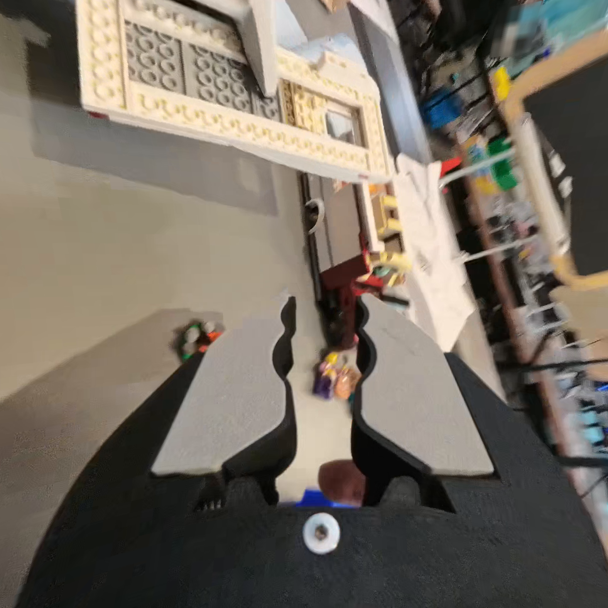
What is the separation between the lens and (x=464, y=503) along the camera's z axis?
0.05 m

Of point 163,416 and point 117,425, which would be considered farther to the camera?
point 117,425

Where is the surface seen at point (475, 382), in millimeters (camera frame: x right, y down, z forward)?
(46, 21, 79)

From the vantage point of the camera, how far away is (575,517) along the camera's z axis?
5.0 cm

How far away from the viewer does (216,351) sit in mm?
96

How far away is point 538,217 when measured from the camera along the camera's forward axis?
17.97 inches

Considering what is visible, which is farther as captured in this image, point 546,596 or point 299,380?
point 299,380

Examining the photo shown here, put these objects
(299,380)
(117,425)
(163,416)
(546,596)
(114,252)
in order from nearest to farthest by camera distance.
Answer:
(546,596) → (163,416) → (117,425) → (114,252) → (299,380)

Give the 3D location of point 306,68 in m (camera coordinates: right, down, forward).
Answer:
(0.003, -0.135, 0.186)

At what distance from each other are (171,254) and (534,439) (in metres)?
0.20

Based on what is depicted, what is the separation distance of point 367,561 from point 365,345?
0.06 m

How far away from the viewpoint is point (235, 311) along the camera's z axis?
22.2 cm

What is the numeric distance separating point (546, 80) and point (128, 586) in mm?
660

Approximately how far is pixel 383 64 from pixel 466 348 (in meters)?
0.51

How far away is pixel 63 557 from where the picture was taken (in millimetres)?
52

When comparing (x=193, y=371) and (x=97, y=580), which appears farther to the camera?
(x=193, y=371)

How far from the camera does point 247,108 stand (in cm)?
16.7

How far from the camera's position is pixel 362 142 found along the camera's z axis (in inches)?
8.10

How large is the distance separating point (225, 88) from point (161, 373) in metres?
0.15

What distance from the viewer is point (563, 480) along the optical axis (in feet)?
0.18

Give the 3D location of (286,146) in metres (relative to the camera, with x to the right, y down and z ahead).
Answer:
(-0.009, -0.084, 0.172)

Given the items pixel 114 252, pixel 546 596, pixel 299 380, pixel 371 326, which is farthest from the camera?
pixel 299 380

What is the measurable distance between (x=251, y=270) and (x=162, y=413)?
173 millimetres
